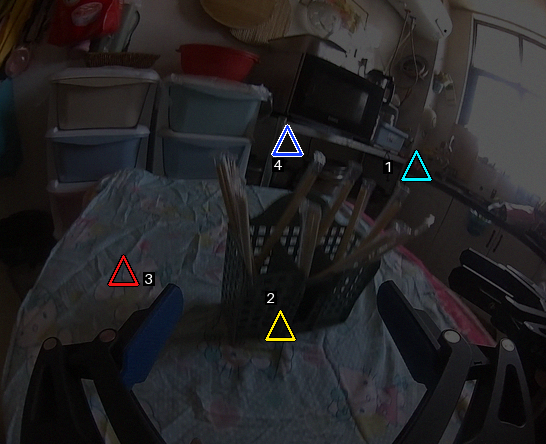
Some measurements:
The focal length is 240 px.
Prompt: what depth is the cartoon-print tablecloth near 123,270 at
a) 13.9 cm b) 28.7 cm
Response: b

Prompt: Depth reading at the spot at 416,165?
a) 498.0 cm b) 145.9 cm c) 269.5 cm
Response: b

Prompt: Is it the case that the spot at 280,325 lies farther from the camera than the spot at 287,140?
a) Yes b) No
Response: b

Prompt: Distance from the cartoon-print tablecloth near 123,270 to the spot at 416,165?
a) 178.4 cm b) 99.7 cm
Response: a

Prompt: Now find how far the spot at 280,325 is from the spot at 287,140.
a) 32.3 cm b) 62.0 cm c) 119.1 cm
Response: c

